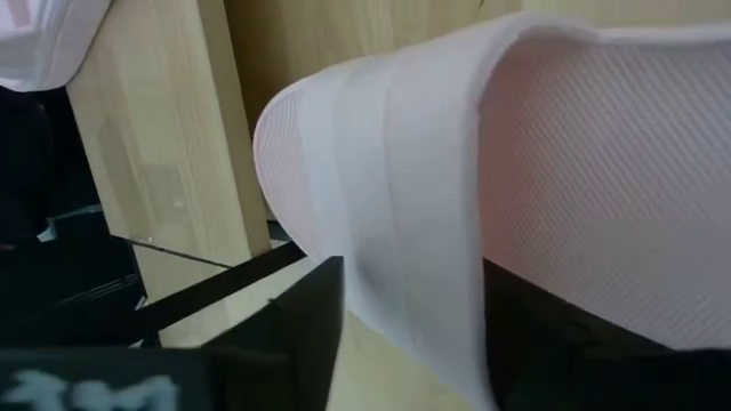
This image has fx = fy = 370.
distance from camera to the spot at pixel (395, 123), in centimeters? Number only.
8.1
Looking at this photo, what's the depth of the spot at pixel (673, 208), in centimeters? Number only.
10.3
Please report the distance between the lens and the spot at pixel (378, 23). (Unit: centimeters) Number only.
14.8
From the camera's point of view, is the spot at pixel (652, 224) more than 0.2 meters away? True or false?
false
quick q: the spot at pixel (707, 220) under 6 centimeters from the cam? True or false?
false
